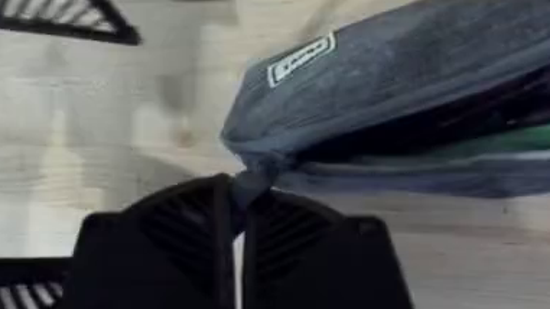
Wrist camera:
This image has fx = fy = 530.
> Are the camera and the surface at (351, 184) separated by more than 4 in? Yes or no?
Yes
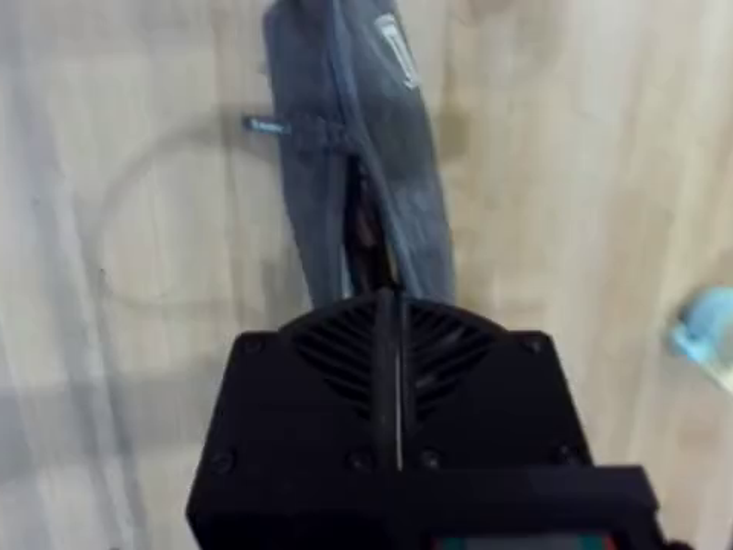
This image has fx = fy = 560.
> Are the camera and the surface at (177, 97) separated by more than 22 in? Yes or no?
No
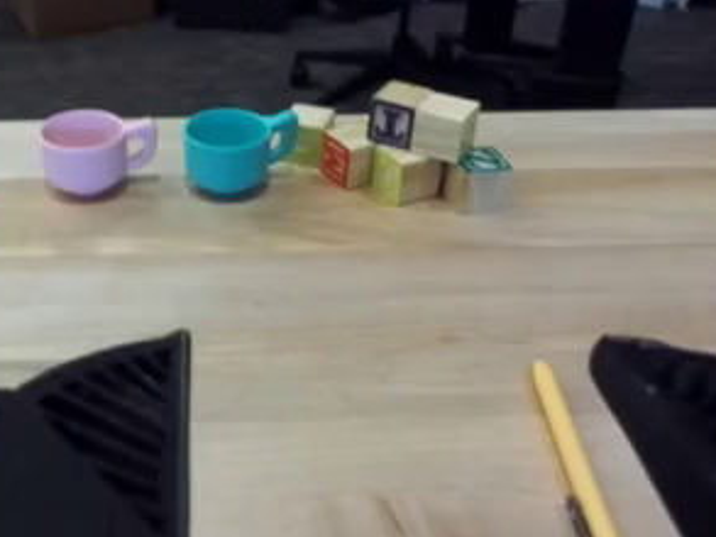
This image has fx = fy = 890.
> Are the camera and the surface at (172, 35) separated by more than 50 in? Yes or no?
Yes
